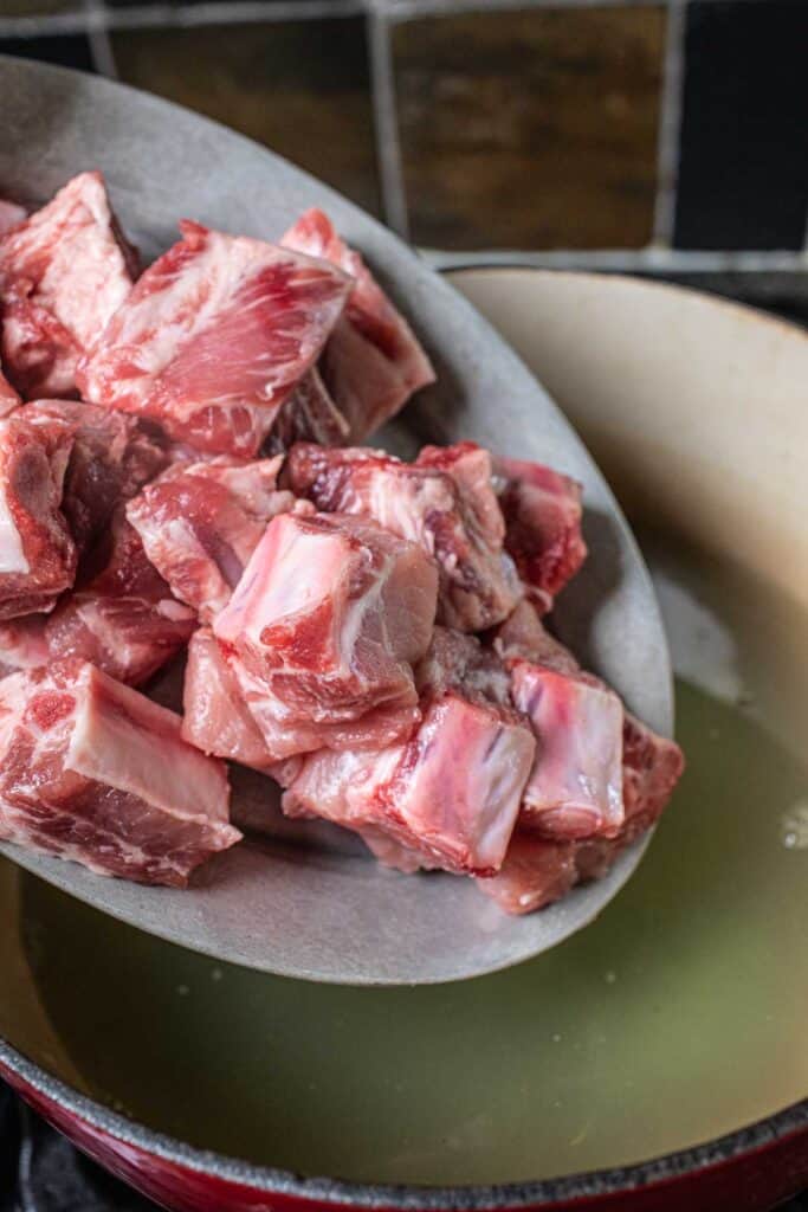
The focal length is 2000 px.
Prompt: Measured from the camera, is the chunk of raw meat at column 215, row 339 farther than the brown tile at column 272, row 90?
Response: no

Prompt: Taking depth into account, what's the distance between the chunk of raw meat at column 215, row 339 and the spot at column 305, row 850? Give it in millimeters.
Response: 120 mm

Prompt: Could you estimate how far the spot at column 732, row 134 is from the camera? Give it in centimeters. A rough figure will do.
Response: 62 cm

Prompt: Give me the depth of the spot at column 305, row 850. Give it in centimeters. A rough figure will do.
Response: 47 cm

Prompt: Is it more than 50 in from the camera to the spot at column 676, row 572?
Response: no

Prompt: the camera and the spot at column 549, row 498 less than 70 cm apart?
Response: yes

